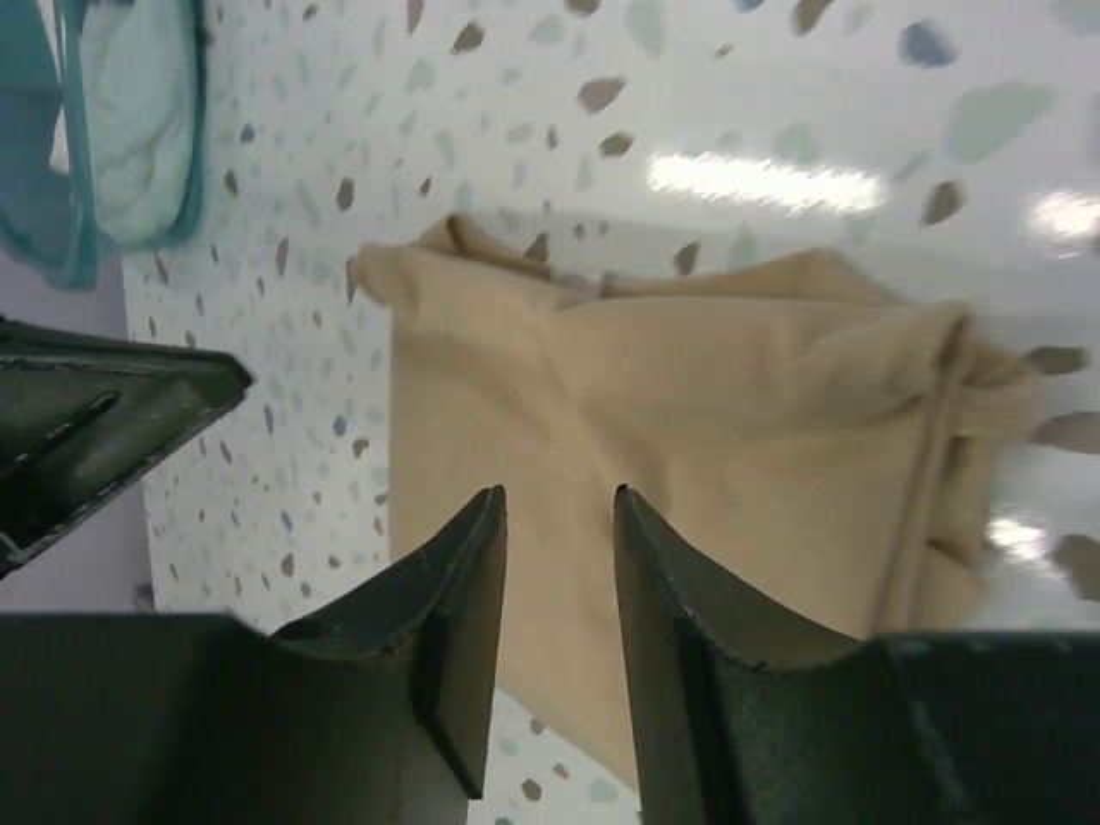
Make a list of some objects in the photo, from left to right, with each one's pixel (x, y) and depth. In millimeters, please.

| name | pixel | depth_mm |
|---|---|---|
| white cloth | [140, 86] | 453 |
| beige cloth | [825, 439] | 196 |

